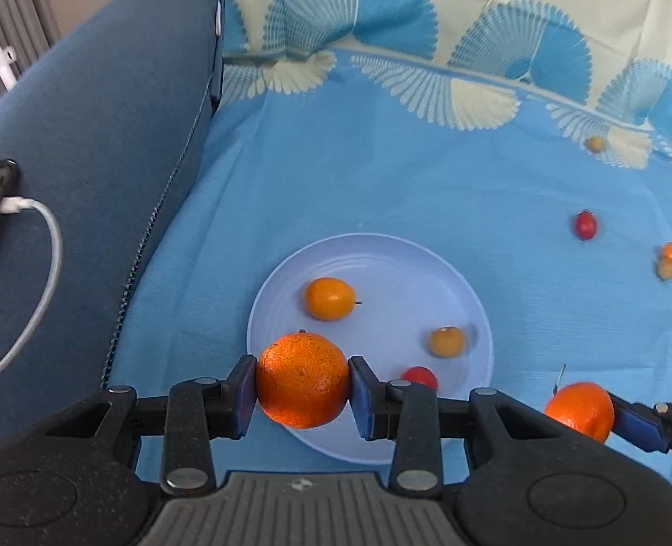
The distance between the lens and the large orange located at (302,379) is 12 centimetres.
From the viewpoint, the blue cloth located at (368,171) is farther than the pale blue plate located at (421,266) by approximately 7 centimetres.
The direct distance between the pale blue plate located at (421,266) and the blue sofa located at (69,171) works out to 29 centimetres.
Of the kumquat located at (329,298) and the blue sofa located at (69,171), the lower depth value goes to the blue sofa.
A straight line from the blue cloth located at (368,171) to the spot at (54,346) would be 33 centimetres long.
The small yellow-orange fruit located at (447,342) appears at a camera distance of 29 centimetres.
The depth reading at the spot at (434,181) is 41 centimetres.
